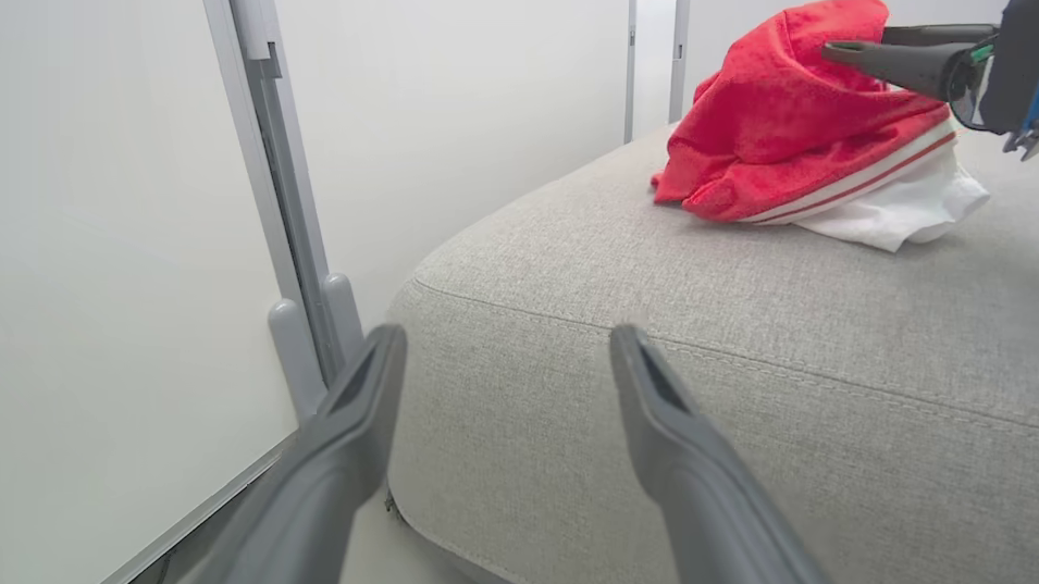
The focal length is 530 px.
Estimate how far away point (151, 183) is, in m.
0.46
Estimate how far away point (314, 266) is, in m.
0.64
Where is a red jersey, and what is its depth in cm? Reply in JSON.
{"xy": [788, 112], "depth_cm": 32.2}
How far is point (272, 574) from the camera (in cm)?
6.1
